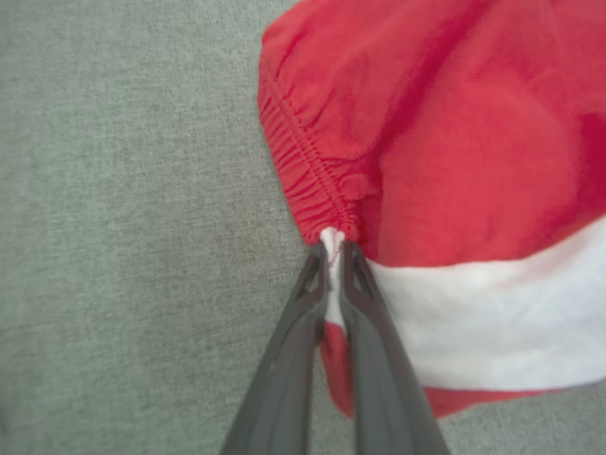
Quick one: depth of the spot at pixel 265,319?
~9.4cm
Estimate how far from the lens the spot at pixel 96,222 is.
~9.8cm
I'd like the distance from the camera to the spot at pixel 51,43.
~11.4cm
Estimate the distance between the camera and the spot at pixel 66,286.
~9.3cm
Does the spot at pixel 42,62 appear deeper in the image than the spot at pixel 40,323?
yep
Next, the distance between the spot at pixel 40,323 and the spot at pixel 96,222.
~3.1cm
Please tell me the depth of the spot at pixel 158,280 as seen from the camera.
~9.5cm
